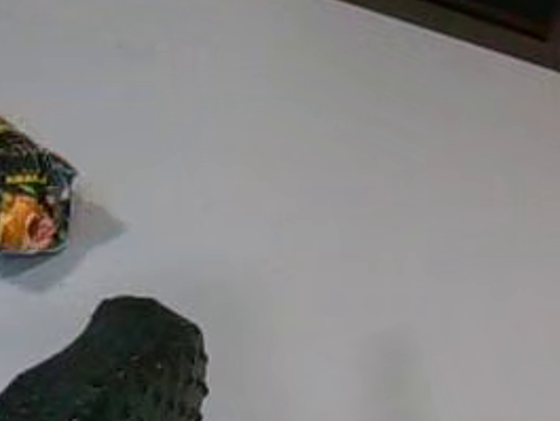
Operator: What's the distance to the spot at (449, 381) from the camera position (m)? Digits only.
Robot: 0.293
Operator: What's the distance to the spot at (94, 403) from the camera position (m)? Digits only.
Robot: 0.073
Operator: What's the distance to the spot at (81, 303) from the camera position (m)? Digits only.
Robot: 0.302
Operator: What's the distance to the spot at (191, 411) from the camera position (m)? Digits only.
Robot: 0.098
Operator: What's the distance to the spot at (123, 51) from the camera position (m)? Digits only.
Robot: 0.492
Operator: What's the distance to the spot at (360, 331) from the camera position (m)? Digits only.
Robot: 0.310
